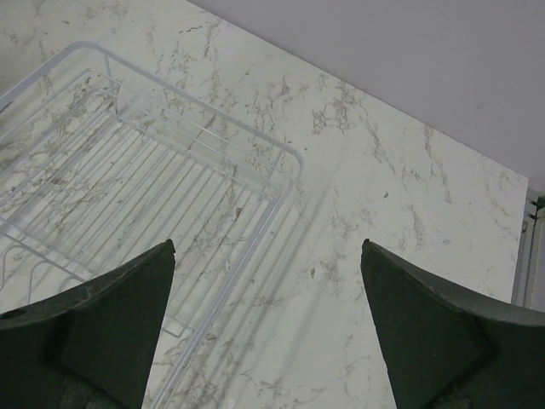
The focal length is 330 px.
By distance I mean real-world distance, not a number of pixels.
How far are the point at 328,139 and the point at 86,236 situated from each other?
0.372m

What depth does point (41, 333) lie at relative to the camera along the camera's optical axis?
64mm

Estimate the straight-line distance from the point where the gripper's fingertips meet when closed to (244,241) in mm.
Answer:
295

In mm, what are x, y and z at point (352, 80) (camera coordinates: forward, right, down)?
(586, 143, -220)

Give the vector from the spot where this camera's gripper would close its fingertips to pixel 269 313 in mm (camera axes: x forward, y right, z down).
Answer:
(259, 0, 112)

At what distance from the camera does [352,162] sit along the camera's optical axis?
0.523m

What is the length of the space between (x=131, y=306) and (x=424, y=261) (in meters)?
0.457

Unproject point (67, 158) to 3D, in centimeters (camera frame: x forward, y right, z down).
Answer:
(44.4, -27.4, -6.2)

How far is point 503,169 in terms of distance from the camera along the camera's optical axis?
1.879 ft

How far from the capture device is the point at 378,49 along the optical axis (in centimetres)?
52.0

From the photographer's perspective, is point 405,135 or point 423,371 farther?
point 405,135

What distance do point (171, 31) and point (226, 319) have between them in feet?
1.583

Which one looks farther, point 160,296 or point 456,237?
point 456,237

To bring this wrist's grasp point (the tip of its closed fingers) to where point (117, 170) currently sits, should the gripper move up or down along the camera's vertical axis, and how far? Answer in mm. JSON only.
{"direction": "up", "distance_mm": 68}

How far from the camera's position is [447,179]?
1.779 ft

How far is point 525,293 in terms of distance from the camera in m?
0.498

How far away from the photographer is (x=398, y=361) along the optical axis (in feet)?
0.357

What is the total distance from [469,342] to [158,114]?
50.4 centimetres

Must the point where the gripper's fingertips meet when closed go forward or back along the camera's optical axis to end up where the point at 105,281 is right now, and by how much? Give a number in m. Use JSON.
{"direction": "back", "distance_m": 0.048}

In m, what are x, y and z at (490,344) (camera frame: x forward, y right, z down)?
(0.063, 0.042, 0.027)

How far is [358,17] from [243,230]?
14.23 inches

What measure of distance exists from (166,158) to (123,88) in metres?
0.141

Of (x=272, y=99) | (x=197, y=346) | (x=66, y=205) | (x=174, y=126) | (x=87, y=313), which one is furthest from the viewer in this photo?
(x=272, y=99)

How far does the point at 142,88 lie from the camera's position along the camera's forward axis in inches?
20.15

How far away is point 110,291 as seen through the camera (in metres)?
0.092

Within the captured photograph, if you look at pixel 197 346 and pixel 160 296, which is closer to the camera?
pixel 160 296

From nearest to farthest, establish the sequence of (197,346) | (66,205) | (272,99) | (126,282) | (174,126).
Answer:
1. (126,282)
2. (197,346)
3. (66,205)
4. (174,126)
5. (272,99)
